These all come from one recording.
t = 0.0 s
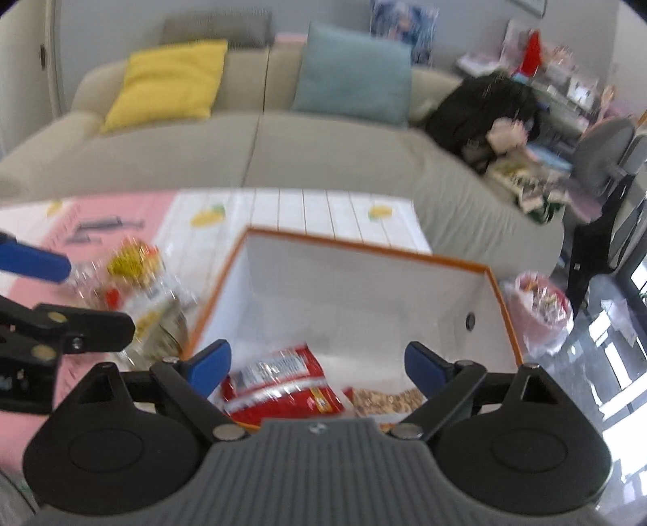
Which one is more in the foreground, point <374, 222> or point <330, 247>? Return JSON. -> {"result": "point <330, 247>"}
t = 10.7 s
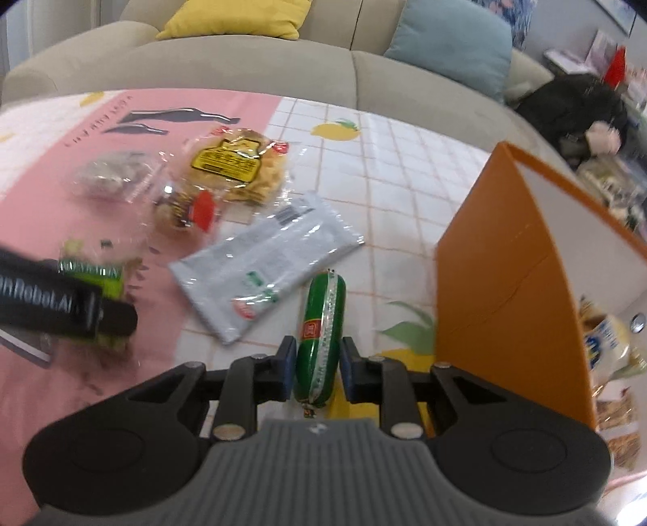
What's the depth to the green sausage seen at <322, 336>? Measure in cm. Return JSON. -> {"result_cm": 13.8}
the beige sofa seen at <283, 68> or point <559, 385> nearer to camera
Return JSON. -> {"result": "point <559, 385>"}
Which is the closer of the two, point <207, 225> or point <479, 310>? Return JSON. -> {"result": "point <479, 310>"}
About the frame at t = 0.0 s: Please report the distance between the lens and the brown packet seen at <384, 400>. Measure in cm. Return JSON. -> {"result_cm": 27.2}
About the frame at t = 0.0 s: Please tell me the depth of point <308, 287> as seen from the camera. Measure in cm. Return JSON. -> {"result_cm": 38.4}
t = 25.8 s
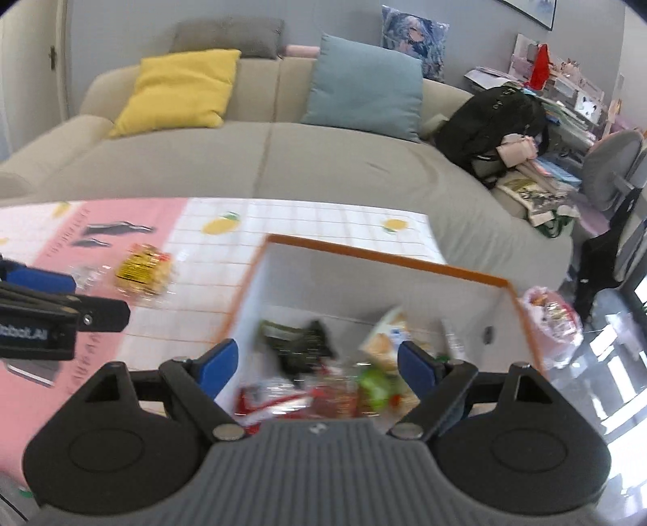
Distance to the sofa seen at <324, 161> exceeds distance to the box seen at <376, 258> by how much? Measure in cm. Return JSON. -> {"result_cm": 44.6}
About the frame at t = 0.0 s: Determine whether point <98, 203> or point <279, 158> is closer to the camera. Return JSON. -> {"result": "point <98, 203>"}
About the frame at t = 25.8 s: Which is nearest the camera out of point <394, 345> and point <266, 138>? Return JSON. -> {"result": "point <394, 345>"}
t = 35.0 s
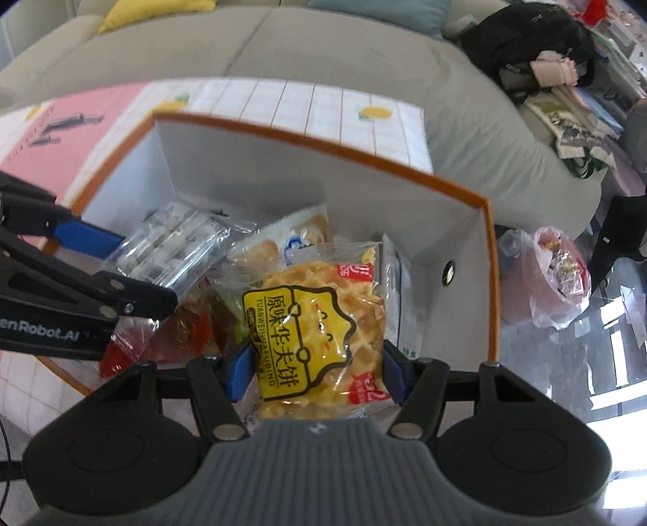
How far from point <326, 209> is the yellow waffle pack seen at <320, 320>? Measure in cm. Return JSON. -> {"result_cm": 16.6}
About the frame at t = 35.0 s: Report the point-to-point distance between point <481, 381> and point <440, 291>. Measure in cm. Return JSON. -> {"result_cm": 19.5}
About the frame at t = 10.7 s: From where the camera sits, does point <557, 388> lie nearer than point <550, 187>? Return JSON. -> {"result": true}
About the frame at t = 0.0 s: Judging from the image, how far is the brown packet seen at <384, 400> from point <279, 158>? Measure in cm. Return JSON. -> {"result_cm": 64.1}
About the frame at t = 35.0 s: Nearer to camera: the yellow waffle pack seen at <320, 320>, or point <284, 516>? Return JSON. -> {"result": "point <284, 516>"}
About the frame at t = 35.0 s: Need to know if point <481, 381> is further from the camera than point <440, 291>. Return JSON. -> {"result": false}
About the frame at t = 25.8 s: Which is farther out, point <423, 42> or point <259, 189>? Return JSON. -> {"result": "point <423, 42>"}
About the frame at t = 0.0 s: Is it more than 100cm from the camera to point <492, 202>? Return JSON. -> {"result": false}
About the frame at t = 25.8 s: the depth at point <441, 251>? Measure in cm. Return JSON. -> {"result_cm": 73.3}
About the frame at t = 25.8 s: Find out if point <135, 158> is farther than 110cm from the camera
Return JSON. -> {"result": false}
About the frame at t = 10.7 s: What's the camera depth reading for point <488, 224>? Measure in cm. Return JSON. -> {"result_cm": 16.6}
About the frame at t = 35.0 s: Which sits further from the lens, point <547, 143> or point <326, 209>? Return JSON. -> {"result": "point <547, 143>"}
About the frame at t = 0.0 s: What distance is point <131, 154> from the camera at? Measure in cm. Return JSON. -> {"result_cm": 70.2}
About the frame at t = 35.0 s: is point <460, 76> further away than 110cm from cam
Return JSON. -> {"result": false}
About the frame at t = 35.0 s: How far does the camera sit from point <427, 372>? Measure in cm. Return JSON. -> {"result_cm": 8.5}
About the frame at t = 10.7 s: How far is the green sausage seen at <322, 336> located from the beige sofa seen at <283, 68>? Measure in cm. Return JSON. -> {"result_cm": 57.9}
